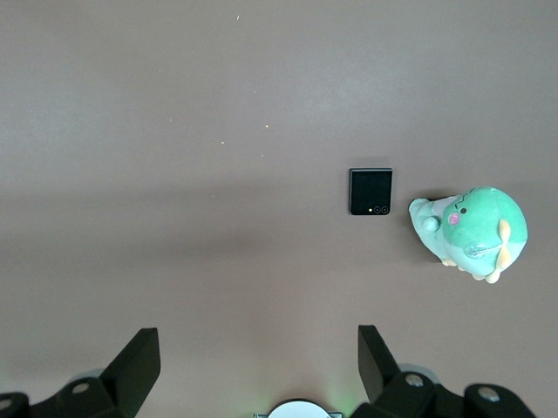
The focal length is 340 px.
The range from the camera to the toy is 44.6cm.
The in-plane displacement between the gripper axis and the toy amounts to 27.2cm right and 0.0cm up.
